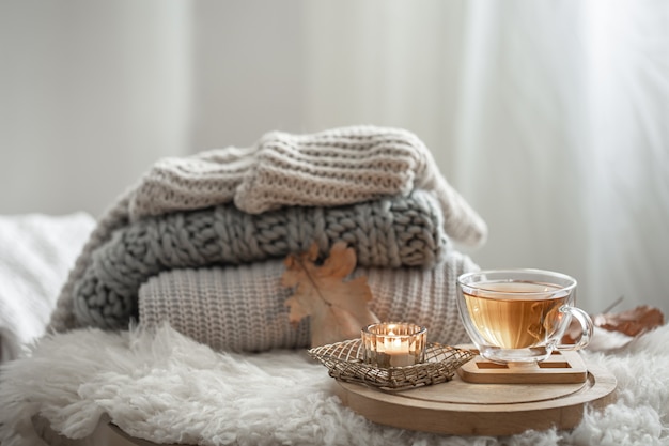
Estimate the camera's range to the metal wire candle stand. 103.9 cm.
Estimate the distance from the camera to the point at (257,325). 125.5 cm.
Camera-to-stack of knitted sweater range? 127.5 cm.
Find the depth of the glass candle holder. 108.1 cm.
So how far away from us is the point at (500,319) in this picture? 108.8 cm.
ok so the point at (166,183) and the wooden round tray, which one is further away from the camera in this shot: The point at (166,183).
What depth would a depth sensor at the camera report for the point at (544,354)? 110.1 cm.
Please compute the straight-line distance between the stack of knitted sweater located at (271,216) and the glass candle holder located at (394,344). 25.6 cm.
